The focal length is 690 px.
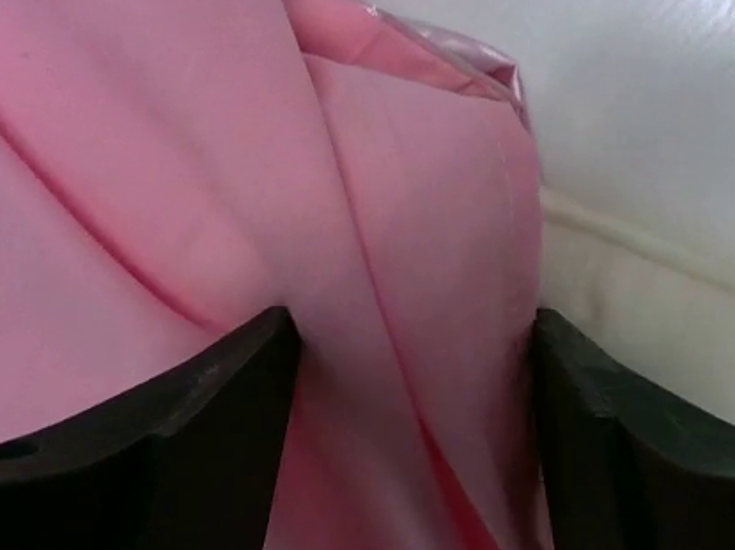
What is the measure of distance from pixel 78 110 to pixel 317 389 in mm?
92

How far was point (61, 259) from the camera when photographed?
0.610 feet

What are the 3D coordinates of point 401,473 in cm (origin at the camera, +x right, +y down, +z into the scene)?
(0.8, 4.4, 15.6)

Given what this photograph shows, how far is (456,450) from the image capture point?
154mm

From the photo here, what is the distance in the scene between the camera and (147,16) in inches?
6.57

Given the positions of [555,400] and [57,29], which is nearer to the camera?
[555,400]

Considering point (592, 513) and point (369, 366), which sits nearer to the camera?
point (592, 513)

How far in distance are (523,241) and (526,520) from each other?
0.063 metres

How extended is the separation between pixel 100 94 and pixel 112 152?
0.59 inches

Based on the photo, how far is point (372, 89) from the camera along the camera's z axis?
0.156 meters

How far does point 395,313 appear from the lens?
0.152 m

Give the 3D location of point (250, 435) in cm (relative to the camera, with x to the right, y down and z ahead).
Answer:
(-1.9, 2.7, 11.9)

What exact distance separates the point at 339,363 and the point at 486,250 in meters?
0.041

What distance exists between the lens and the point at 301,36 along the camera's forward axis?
16.3 centimetres

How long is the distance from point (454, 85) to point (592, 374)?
0.277 ft

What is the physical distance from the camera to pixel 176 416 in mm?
91

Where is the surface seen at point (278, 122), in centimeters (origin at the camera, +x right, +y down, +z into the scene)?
(-2.0, -3.5, 15.8)

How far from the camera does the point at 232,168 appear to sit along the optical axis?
0.161 metres

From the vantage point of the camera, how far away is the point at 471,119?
0.154 m

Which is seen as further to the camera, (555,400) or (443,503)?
(443,503)

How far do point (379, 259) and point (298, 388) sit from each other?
0.035 metres
